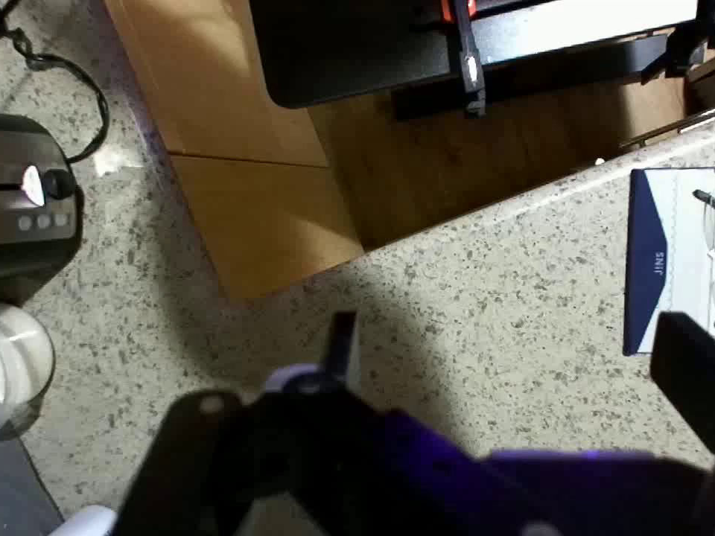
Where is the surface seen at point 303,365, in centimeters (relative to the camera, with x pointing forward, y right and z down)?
(55.4, -5.3, 9.8)

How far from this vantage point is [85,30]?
1.847ft

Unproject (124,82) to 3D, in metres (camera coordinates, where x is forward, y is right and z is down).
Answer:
(0.562, -0.230, -0.184)

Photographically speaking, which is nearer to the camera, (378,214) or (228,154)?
(228,154)

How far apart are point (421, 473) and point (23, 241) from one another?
1.806ft

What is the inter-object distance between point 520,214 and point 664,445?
0.838 feet

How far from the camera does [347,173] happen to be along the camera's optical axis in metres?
1.54

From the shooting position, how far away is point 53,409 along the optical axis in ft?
2.05

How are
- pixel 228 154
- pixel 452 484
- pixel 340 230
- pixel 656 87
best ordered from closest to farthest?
1. pixel 452 484
2. pixel 228 154
3. pixel 340 230
4. pixel 656 87

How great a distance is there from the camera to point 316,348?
0.55 meters

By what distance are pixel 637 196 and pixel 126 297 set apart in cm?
50.8

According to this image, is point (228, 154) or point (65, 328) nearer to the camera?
point (65, 328)

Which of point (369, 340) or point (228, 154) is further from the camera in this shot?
point (228, 154)

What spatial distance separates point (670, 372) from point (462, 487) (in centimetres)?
9.5

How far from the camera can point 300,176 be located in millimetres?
1080

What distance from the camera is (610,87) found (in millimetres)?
1350

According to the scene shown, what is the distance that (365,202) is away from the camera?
5.079 feet

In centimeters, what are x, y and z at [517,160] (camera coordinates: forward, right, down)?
(143.9, 43.0, -29.0)

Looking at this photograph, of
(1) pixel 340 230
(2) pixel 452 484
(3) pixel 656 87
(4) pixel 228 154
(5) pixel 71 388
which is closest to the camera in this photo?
(2) pixel 452 484

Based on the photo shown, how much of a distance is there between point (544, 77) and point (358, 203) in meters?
0.59

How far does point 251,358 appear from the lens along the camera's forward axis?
0.56 metres

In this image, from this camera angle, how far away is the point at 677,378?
5.46 inches

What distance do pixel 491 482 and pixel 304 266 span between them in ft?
2.58
